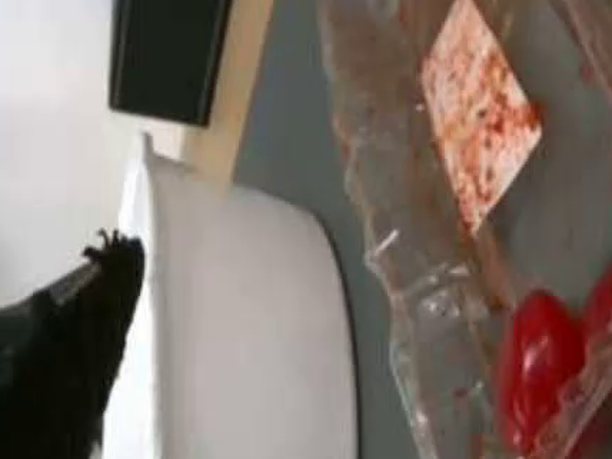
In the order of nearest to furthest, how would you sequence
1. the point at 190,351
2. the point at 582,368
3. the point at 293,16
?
1. the point at 582,368
2. the point at 190,351
3. the point at 293,16

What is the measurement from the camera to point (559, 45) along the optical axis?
0.19 metres

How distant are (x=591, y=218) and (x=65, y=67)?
68.6 centimetres

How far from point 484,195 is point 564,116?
3.5 centimetres

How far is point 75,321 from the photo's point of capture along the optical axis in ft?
0.36

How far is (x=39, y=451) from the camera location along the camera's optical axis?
9.9 cm

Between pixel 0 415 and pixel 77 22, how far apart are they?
0.70m

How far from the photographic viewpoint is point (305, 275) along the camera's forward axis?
1.054ft

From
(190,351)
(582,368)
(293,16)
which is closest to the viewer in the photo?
(582,368)

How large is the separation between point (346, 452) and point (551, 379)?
0.14 m

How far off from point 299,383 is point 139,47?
1.502 feet

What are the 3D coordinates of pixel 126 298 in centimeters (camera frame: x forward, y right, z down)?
(12.8, -3.1, 0.9)

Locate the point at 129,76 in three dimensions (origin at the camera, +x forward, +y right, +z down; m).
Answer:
(0.697, -0.168, -0.110)

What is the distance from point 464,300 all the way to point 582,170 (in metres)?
0.05

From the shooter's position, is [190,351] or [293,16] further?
[293,16]

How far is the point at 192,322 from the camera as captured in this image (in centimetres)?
27.5

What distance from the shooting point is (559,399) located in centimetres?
16.0

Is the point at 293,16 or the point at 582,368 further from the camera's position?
the point at 293,16

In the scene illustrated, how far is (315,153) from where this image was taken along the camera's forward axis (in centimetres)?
38.6

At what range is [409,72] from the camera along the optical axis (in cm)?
26.6

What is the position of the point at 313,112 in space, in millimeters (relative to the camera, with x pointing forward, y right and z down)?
(392, 5, -49)

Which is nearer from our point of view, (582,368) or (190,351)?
(582,368)

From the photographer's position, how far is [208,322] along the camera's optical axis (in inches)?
10.99
